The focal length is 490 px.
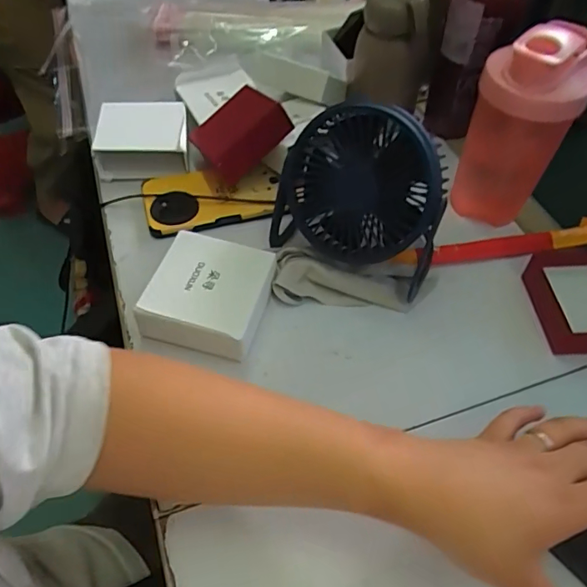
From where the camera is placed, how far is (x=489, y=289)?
17.99 inches

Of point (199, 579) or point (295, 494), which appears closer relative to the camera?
point (295, 494)

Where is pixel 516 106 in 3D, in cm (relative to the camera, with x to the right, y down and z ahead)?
(18.2, -15.3, 40.4)

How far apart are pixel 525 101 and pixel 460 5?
0.167 meters

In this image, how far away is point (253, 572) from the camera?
0.310 metres

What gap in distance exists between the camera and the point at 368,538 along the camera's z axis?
319mm

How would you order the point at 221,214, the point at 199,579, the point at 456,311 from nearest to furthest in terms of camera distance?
1. the point at 199,579
2. the point at 456,311
3. the point at 221,214

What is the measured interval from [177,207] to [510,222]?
0.348m

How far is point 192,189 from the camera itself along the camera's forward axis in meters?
0.510

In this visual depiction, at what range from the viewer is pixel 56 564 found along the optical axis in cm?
40.3

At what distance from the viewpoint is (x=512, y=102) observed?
404 mm

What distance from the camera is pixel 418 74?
598mm

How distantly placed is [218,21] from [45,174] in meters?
0.980

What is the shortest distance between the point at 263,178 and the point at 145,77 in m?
0.315

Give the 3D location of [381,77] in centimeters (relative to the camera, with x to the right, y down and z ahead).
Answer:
(10.5, -25.9, 59.1)

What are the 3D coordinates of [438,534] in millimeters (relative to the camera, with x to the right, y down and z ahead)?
(76, 127, 261)

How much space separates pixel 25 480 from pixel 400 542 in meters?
0.225

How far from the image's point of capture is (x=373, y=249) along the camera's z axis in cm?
43.6

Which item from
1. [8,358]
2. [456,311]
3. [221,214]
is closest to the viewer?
[8,358]

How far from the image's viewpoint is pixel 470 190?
0.496 meters

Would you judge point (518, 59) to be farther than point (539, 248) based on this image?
No

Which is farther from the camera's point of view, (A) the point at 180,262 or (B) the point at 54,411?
(A) the point at 180,262

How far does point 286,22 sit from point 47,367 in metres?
0.654
